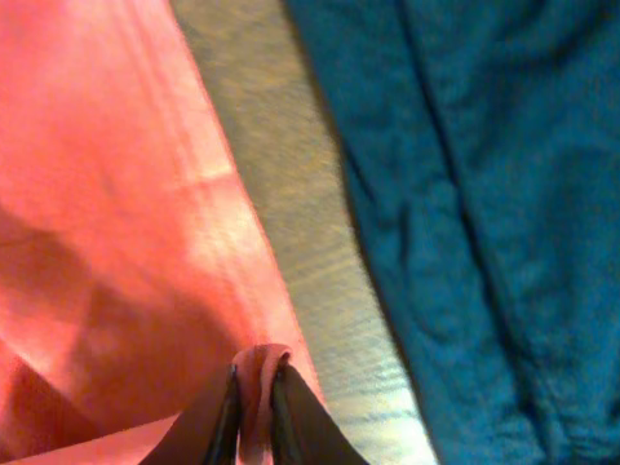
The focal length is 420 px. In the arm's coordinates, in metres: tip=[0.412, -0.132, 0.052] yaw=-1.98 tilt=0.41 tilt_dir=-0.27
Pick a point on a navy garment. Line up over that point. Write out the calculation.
Navy garment: at (499, 97)
Where the gripper would land: (263, 322)
Gap right in the picture ≈ 0.079 m
Gap up in the picture ≈ 0.078 m
Picture right, in the arm's axes = (cos(yaw), sin(yaw)) = (cos(-1.98), sin(-1.98)) = (-0.398, -0.917)
Picture up, in the arm's axes = (-sin(yaw), cos(yaw)) = (0.917, -0.398)
Move = gap right · picture right + gap up · picture up = 0.079 · (-0.398, -0.917) + 0.078 · (0.917, -0.398) = (0.040, -0.103) m
New position = tip + move = (0.412, -0.132) + (0.040, -0.103) = (0.452, -0.235) m
Distance to move = √(0.040² + (-0.103)²) = 0.110 m
Lined up to begin with (within 0.02 m)? 0.110 ≥ 0.02, so no
